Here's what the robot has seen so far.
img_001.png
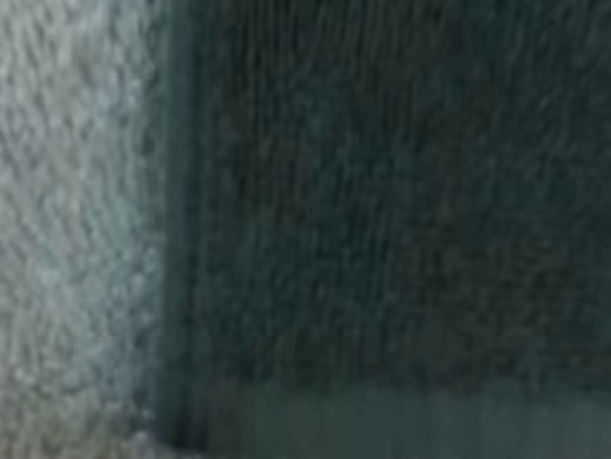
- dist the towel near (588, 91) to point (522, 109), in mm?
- Approximately 12 millimetres
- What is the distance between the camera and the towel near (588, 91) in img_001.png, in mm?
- Approximately 213 millimetres
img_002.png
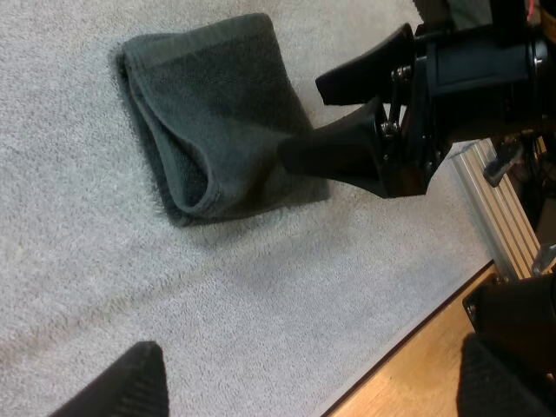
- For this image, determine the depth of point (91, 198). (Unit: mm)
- Approximately 340 millimetres
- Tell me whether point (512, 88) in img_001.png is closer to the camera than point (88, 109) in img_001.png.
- No
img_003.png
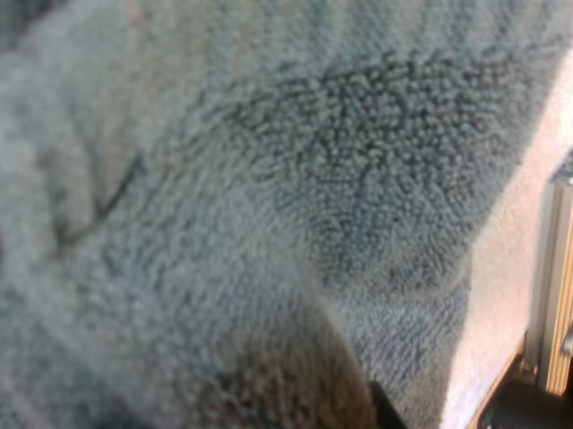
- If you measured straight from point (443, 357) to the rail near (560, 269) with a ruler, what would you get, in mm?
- Approximately 227 millimetres
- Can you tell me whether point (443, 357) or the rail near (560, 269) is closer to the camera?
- Point (443, 357)
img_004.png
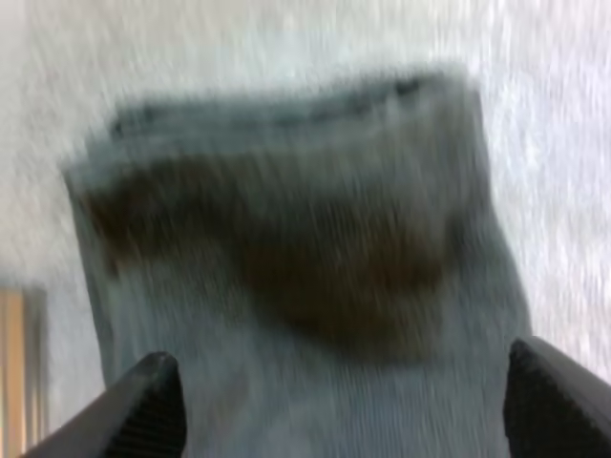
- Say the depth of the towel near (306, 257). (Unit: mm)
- Approximately 206 millimetres
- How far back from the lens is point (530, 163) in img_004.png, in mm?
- Approximately 224 millimetres
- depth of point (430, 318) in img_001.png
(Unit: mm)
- Approximately 199 millimetres
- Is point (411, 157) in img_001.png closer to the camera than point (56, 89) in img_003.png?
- No
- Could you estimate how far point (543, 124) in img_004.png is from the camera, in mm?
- Approximately 223 millimetres
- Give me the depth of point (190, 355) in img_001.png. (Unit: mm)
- Approximately 182 millimetres
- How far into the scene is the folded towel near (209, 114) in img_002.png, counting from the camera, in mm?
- Approximately 389 millimetres
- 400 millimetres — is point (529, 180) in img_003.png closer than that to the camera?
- Yes
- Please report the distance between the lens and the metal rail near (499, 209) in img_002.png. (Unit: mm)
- Approximately 601 millimetres
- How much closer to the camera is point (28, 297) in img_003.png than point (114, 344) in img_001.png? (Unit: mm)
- 106 millimetres
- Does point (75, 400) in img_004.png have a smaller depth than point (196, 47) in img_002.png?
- Yes
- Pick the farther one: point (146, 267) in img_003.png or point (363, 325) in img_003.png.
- Point (363, 325) in img_003.png
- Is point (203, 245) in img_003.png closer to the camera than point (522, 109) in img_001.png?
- Yes
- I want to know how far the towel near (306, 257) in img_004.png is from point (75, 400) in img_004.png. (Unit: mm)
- Approximately 117 millimetres
